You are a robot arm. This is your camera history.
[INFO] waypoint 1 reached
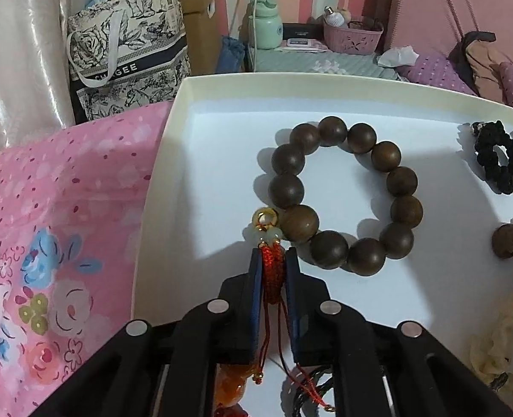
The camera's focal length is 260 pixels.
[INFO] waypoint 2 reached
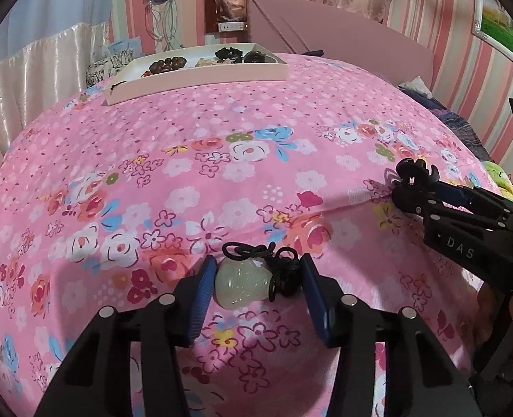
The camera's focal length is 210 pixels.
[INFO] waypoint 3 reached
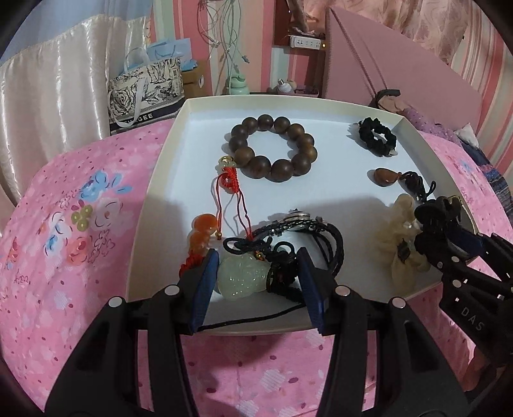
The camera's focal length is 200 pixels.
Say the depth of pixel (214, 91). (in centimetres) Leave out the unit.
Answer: 86.5
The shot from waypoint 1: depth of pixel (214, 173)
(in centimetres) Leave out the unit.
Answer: 15.7
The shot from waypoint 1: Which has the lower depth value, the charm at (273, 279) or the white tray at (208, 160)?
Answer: charm
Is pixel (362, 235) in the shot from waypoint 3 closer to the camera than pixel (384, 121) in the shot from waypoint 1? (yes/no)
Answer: Yes
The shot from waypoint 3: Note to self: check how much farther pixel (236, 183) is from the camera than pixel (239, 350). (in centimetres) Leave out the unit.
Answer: 6.6
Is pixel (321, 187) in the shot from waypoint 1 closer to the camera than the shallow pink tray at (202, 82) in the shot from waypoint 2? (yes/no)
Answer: Yes
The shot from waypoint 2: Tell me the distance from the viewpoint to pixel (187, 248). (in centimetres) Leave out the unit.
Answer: 12.7
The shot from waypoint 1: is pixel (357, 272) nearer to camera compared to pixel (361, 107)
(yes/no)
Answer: Yes
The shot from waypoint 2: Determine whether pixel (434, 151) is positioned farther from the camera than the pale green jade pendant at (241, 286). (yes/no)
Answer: Yes
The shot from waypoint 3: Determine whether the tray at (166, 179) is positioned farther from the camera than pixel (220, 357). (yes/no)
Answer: Yes
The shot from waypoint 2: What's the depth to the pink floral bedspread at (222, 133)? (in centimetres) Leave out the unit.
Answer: 20.8
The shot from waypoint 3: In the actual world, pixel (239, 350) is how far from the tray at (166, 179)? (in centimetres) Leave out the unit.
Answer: 14.4
